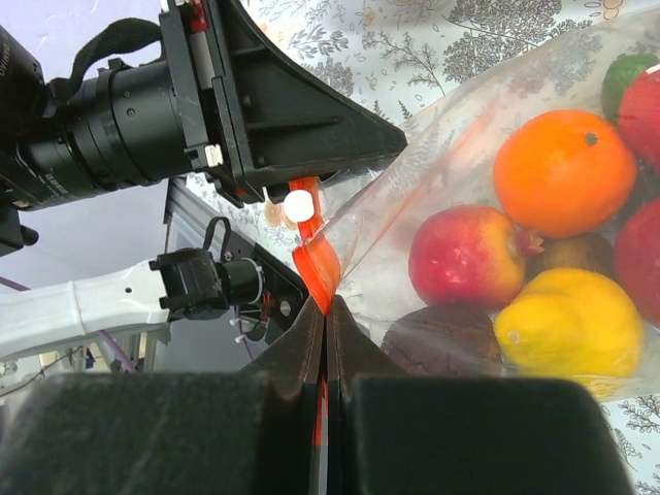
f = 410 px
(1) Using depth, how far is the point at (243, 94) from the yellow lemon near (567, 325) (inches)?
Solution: Approx. 8.1 in.
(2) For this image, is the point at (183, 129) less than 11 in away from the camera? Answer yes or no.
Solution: Yes.
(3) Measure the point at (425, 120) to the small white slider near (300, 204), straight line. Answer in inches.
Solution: Approx. 8.3 in.
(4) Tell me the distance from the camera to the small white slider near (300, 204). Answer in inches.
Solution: Approx. 8.0 in.
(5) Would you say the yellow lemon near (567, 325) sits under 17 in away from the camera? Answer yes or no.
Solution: Yes.
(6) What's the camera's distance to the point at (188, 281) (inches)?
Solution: Approx. 18.5 in.
